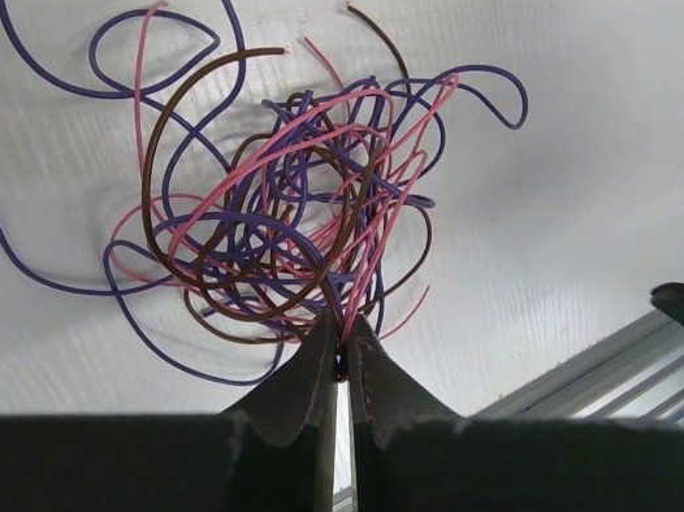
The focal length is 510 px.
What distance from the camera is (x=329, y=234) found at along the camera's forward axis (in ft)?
0.663

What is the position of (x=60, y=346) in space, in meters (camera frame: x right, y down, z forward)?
(-0.100, 0.032, 0.175)

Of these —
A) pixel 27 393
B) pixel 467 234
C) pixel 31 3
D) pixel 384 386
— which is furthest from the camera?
pixel 467 234

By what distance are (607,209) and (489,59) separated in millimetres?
116

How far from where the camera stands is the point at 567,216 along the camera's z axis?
26.5cm

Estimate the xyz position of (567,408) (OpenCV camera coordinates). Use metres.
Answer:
(0.138, 0.094, 0.309)

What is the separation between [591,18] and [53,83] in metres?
0.229

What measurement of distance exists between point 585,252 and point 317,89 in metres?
0.178

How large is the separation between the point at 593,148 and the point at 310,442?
0.823ft

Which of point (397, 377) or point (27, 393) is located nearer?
point (397, 377)

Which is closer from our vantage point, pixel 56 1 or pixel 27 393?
pixel 56 1

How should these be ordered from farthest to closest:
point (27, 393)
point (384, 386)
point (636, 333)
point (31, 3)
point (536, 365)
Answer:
point (636, 333) → point (536, 365) → point (27, 393) → point (31, 3) → point (384, 386)

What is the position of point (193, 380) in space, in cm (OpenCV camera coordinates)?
(-6.0, 5.0, 19.9)

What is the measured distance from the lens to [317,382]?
0.091m

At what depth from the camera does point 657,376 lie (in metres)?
0.342

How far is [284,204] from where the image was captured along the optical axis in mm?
195

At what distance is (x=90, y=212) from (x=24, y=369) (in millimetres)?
60

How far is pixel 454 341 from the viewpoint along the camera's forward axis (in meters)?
0.253

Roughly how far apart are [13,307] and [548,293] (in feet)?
0.804

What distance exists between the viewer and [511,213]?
0.814 feet

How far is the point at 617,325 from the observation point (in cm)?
30.8

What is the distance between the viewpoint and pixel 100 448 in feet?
0.103
